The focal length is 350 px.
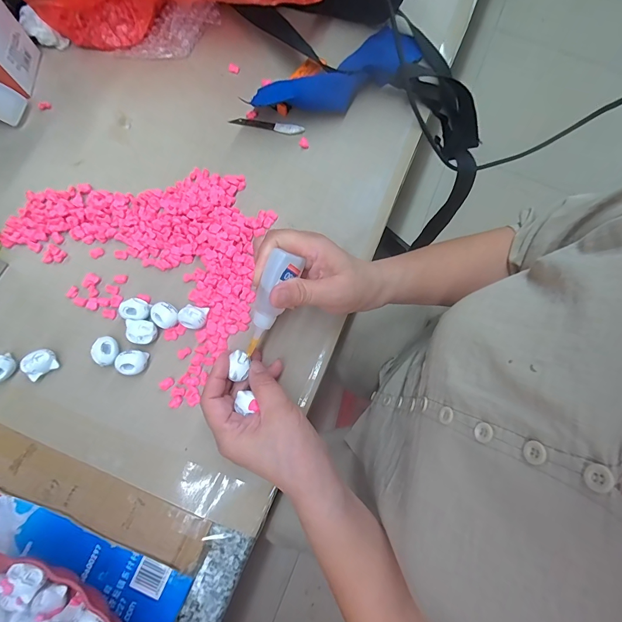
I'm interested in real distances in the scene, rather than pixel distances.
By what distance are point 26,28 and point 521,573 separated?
659 millimetres

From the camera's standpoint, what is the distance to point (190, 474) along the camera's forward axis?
30.7 cm

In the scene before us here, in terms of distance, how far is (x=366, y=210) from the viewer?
0.382 meters

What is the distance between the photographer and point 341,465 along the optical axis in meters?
0.464

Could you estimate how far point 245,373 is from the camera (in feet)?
0.983

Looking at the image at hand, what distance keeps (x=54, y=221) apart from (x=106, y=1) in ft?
0.847

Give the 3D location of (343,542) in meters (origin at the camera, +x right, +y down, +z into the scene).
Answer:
(0.024, 0.171, 0.258)

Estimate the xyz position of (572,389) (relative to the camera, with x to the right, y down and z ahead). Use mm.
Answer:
(137, 41, 183)

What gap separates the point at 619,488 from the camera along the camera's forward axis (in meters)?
0.150

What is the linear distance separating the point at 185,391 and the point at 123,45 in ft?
1.339

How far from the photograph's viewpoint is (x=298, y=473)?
258 millimetres

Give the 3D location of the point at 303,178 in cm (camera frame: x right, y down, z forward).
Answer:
(-0.8, -14.4, 38.5)

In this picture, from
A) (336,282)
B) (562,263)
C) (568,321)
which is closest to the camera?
(568,321)

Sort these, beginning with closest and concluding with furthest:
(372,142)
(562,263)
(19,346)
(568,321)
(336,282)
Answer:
(568,321) < (562,263) < (336,282) < (19,346) < (372,142)

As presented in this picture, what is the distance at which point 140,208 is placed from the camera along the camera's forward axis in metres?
0.366

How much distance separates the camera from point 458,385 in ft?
0.788

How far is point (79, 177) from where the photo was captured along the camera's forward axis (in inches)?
15.08

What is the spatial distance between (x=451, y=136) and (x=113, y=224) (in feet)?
1.315

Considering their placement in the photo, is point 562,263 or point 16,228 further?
point 16,228

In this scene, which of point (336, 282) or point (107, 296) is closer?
point (336, 282)

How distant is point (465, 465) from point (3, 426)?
380 mm

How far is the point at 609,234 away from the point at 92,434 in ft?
1.374

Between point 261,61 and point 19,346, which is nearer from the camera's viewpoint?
point 19,346
